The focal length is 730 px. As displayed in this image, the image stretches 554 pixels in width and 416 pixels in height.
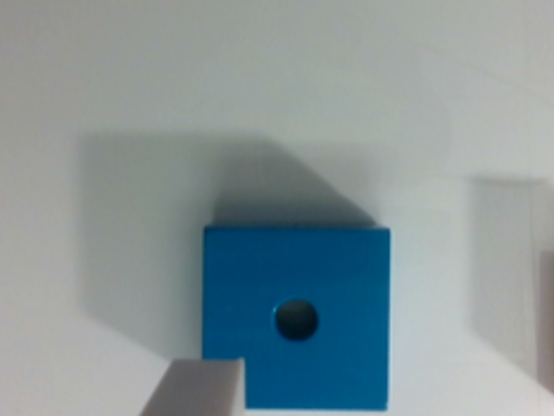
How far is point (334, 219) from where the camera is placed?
0.300m

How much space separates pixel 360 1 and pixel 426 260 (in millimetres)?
110

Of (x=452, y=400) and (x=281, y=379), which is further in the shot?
(x=452, y=400)

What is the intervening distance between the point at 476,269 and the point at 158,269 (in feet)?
0.430

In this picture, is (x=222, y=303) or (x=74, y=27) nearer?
(x=222, y=303)

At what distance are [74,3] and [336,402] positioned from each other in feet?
0.620

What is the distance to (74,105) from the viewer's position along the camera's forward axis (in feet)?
0.981

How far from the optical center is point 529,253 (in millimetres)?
300

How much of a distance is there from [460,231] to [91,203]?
15.2 centimetres

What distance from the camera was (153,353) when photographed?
0.304 meters

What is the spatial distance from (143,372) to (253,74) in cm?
13.1

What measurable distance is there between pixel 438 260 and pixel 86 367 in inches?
5.96

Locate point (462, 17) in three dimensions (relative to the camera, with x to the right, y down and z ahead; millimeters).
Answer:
(75, -77, 296)

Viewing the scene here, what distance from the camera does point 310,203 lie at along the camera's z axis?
0.985 ft

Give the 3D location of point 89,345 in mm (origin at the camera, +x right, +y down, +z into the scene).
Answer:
(-77, 57, 304)

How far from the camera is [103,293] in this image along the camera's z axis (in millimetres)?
303

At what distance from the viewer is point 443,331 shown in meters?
0.302

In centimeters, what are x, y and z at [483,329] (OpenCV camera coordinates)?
(8.5, 5.0, 30.2)

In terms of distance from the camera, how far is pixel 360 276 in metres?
0.272

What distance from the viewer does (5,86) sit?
29.9cm

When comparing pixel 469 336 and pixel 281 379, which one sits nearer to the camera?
pixel 281 379
